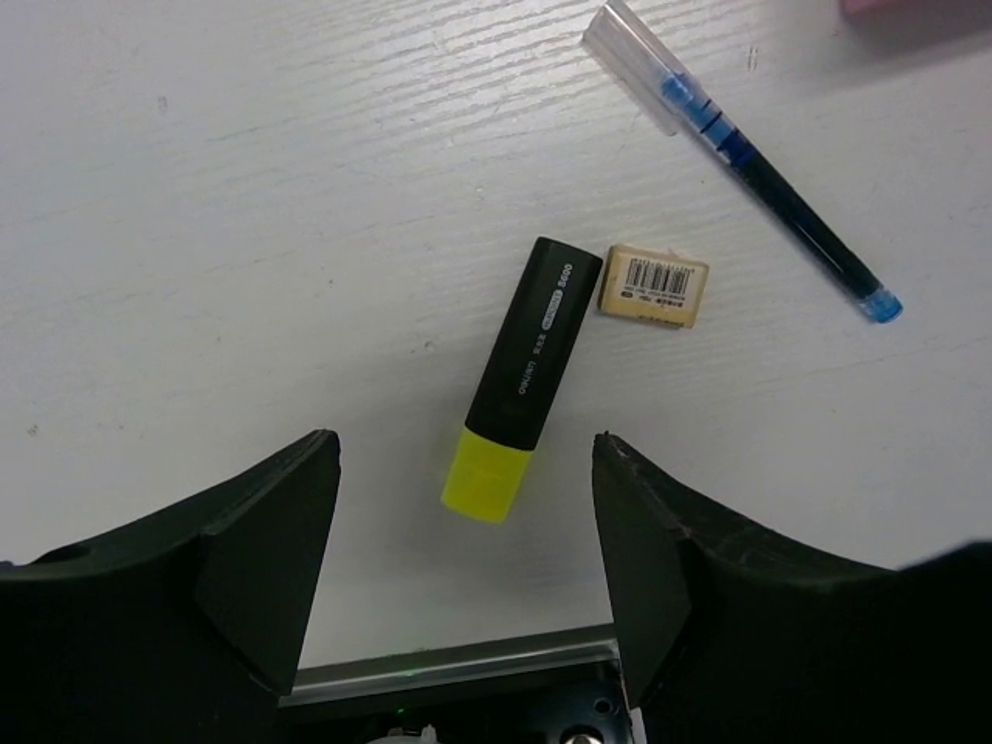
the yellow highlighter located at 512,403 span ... 10.4cm
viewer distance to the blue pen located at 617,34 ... 19.3cm
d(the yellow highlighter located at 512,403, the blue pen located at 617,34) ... 12.5cm
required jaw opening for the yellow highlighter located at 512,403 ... 2.6cm
